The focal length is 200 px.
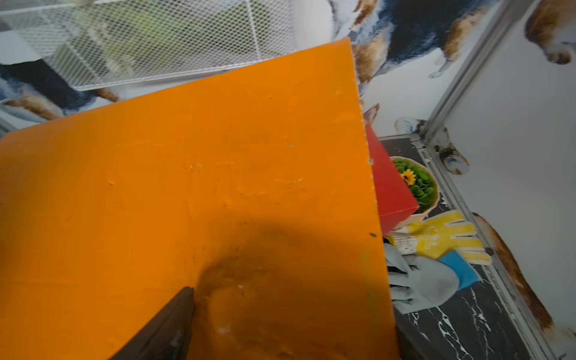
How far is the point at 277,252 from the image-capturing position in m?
0.087

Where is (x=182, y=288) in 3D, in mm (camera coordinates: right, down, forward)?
(-45, 46, 93)

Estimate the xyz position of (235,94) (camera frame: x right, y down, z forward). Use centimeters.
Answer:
(-2.7, -5.0, 12.5)

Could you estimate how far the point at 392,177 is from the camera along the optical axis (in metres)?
0.313

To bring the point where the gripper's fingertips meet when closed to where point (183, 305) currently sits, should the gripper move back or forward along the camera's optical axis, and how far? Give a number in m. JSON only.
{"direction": "back", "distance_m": 0.018}

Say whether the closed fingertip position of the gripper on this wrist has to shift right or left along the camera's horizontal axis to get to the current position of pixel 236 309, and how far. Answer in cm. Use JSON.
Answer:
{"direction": "left", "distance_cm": 1.8}

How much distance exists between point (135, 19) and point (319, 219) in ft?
1.185

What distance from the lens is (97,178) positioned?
0.446 ft

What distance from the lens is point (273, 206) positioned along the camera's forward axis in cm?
9.6

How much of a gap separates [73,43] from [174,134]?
12.74 inches

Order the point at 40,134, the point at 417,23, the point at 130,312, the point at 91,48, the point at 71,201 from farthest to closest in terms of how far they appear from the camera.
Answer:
the point at 417,23 > the point at 91,48 > the point at 40,134 > the point at 71,201 > the point at 130,312

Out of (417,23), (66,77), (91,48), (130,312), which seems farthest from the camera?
(417,23)

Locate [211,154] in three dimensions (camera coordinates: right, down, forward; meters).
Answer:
(-0.039, -0.015, 0.116)

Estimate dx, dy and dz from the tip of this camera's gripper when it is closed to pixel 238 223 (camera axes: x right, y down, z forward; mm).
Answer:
(-21, -32, 3)

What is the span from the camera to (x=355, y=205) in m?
0.086

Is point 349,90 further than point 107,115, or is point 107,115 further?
point 107,115

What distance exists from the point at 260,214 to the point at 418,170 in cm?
46.1

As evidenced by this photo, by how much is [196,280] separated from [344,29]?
0.517 m

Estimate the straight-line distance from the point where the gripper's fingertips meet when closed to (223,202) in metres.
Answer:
0.051

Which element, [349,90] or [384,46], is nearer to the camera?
[349,90]

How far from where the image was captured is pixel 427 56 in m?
0.478

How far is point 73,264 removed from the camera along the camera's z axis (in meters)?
0.119

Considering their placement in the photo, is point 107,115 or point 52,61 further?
point 52,61

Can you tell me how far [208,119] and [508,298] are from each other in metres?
0.650

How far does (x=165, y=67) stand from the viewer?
332 millimetres

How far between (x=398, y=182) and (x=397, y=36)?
34.0cm

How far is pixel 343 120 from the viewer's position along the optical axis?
10.1 centimetres
